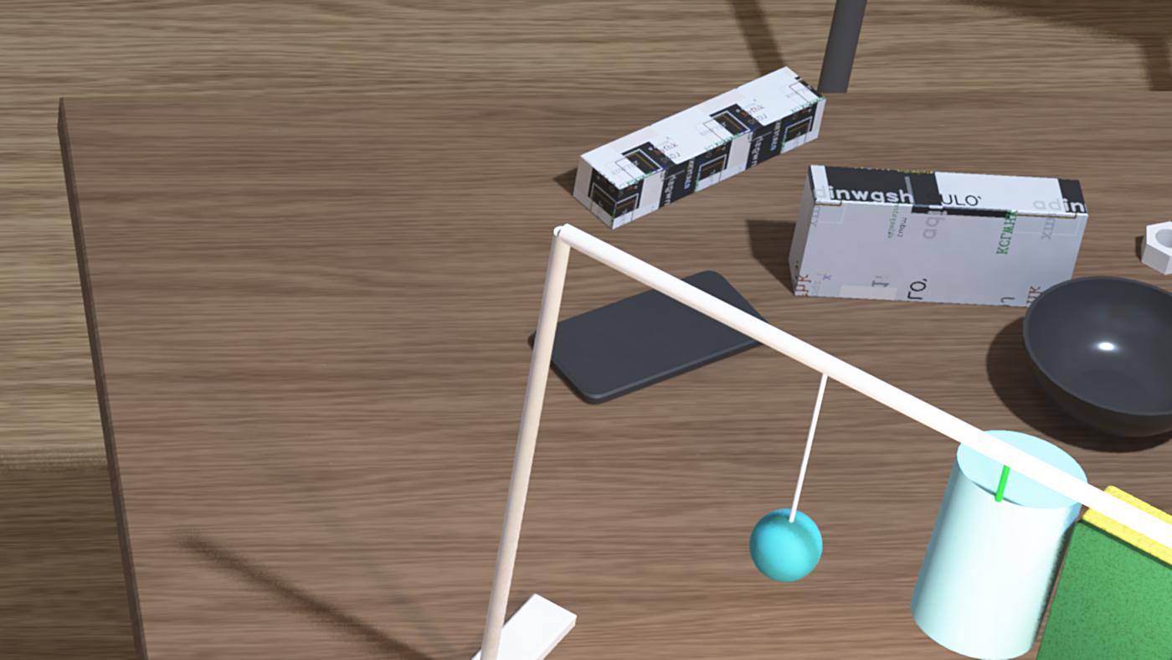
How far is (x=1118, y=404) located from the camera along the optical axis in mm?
2924

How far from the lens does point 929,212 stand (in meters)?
2.929

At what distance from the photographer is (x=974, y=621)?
7.866 feet

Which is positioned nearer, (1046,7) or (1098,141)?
(1098,141)

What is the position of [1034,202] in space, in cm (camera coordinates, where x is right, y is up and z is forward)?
(29.3, 8.3, 294.4)

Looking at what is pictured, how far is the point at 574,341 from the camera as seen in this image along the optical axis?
2.890 m

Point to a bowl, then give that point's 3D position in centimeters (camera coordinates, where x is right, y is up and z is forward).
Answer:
(1103, 353), at (34.0, -1.6, 295.6)

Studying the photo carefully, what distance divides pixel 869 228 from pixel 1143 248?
0.223 meters

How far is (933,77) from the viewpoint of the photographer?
14.512 ft

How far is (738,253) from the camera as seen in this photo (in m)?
2.993

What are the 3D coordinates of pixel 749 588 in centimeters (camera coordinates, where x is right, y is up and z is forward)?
(10.0, -15.8, 275.3)

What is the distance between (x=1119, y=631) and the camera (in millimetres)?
2361

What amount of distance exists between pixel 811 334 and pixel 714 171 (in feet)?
0.514

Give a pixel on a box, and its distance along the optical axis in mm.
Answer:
[934, 235], 2943 mm

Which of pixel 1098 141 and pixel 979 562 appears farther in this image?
pixel 1098 141

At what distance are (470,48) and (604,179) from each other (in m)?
1.393

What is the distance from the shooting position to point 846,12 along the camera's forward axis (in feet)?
13.616

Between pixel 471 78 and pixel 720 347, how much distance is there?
1450 millimetres

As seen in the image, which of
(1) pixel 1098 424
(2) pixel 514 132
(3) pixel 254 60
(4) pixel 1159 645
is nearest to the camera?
(4) pixel 1159 645
